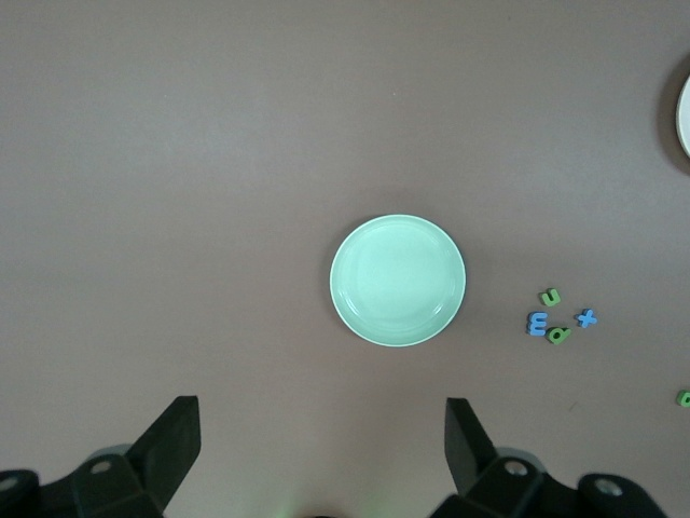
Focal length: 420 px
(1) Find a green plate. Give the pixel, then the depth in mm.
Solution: <399, 280>, 641 millimeters
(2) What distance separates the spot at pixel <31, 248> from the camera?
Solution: Approximately 641 millimeters.
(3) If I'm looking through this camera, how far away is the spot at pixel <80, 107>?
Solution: Approximately 604 millimeters.
